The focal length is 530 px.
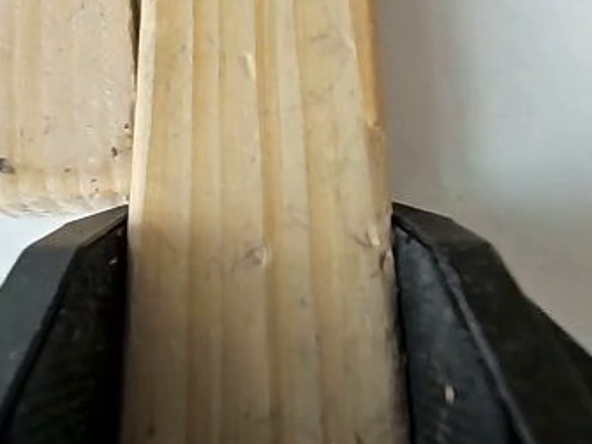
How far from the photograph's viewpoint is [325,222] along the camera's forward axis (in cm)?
8.2

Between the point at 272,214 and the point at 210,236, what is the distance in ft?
0.033

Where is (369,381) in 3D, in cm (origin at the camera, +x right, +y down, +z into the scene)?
(1.0, 2.2, 7.8)

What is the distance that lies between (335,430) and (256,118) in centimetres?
4.8

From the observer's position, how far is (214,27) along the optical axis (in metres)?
0.089

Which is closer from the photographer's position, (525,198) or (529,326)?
(529,326)

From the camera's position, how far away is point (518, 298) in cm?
6.7

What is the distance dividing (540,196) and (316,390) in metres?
0.064

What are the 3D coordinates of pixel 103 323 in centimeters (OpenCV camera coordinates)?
(-2.7, 1.4, 7.3)

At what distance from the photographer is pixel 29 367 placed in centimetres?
5.7

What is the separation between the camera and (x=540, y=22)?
0.121m

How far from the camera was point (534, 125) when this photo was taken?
11.5 centimetres

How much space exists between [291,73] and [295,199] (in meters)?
0.022

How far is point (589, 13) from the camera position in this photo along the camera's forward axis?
12.4 cm

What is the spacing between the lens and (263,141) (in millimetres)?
85
